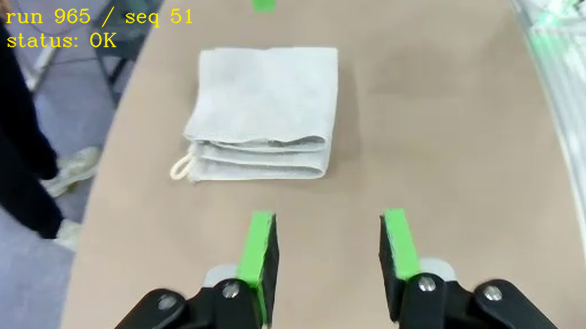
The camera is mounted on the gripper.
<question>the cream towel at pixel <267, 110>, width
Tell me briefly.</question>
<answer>I'd say 0.181 m.</answer>
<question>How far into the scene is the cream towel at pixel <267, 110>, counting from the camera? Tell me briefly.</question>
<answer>About 0.524 m.</answer>
